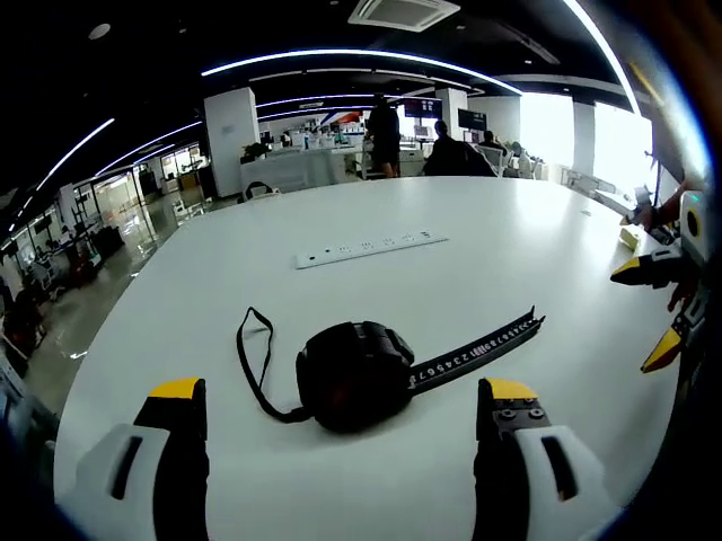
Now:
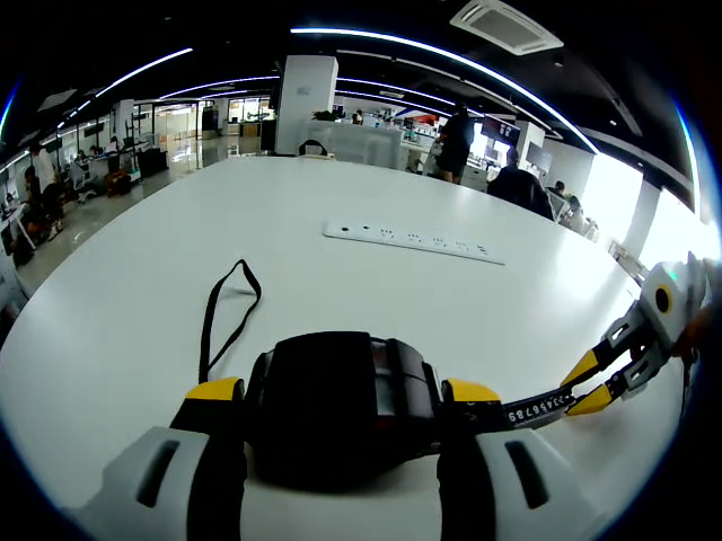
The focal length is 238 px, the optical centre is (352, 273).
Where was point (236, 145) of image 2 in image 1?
[180, 201]
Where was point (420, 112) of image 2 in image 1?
[342, 113]
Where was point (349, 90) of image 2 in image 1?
[270, 114]
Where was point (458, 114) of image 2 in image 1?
[379, 105]
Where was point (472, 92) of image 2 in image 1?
[386, 79]
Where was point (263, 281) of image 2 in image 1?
[269, 317]
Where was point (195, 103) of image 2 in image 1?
[129, 170]
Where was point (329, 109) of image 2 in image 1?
[258, 140]
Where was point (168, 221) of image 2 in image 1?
[166, 296]
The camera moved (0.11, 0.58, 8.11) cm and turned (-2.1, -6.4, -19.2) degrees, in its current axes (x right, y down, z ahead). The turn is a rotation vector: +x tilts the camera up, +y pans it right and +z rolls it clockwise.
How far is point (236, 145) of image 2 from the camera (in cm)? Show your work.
Same point in image 1: (180, 201)
Lens distortion: too large to triangulate
Depth by eye ≈ 417.0 cm
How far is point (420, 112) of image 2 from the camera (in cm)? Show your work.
Same point in image 1: (342, 113)
Lens distortion: too large to triangulate
Depth by eye ≈ 485.2 cm
